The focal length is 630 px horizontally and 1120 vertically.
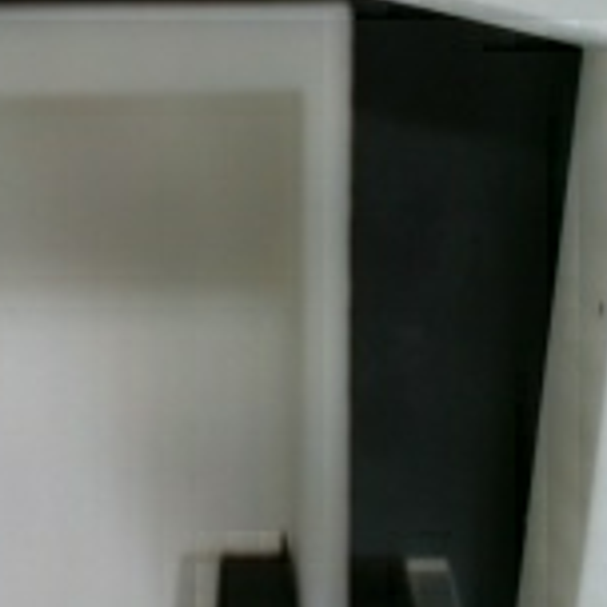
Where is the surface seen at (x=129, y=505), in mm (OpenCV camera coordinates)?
(-38, 25, 135)

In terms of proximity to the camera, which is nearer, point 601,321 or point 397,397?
point 601,321

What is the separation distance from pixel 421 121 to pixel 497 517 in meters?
0.07

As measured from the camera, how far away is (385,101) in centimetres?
18.2

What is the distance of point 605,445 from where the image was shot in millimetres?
167

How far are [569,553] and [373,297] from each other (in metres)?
0.07

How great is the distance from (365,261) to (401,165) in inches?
0.74

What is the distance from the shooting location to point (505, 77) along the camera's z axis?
18.5 centimetres

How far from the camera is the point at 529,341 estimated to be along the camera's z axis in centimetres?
19.5

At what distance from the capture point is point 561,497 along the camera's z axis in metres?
0.18

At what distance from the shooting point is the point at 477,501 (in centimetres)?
20.0

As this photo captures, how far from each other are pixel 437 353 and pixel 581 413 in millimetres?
39

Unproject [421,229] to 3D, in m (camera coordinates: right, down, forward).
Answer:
(0.035, -0.012, 0.188)

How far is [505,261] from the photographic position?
0.628ft

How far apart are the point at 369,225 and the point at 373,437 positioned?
3.7 centimetres

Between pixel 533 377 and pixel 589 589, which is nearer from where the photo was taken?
pixel 589 589

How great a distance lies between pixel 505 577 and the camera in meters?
0.20

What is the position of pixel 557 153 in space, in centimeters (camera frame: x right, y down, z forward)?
(7.4, -2.5, 18.9)

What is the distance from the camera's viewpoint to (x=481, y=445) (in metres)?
0.20

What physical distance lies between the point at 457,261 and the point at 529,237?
0.071ft
